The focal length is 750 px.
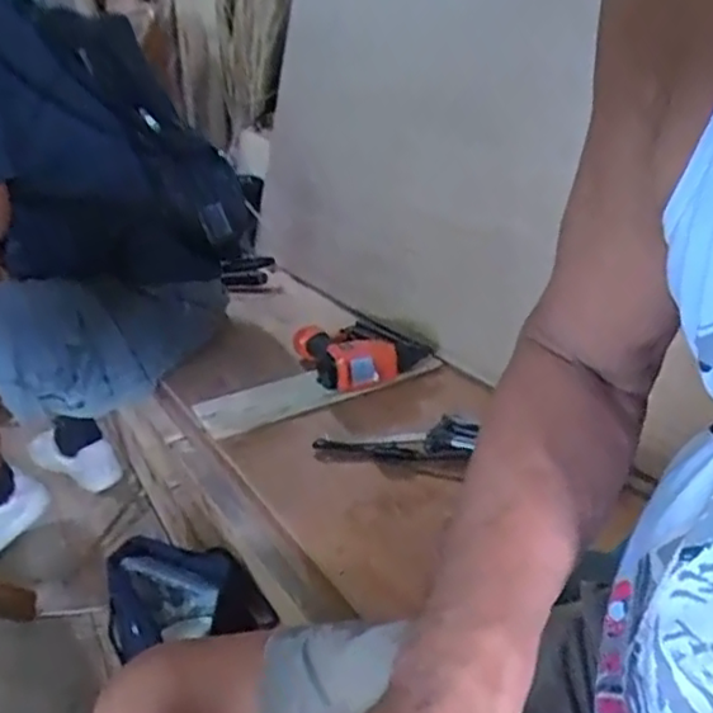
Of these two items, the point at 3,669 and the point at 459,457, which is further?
the point at 3,669

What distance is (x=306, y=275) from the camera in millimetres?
1356

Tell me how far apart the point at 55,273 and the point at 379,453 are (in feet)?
1.736

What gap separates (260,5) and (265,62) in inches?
4.44

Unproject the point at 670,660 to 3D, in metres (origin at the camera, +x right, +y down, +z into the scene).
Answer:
(0.127, 0.123, 0.306)

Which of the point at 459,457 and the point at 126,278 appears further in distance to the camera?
the point at 126,278

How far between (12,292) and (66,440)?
1.217ft

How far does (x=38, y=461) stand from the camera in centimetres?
141.2

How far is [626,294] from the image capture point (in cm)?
35.1

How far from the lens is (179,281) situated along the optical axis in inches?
43.37

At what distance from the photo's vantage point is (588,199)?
0.351 metres

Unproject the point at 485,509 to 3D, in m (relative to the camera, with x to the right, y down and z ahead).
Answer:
(0.060, 0.072, 0.354)

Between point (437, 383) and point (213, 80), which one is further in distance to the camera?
point (213, 80)

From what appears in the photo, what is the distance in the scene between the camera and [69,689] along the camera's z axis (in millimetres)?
1004

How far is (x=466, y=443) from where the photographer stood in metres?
0.877

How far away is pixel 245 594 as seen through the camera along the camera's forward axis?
0.906 m

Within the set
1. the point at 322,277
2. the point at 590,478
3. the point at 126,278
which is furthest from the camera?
the point at 322,277

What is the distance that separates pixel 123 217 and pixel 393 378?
40.4 centimetres

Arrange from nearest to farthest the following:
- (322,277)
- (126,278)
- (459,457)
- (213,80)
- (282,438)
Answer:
1. (459,457)
2. (282,438)
3. (126,278)
4. (322,277)
5. (213,80)

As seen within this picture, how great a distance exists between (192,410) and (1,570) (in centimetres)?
47.6

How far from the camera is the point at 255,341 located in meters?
1.214

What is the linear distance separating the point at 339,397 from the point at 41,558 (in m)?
0.623

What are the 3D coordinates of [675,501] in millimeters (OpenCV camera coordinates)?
(155, 71, 367)
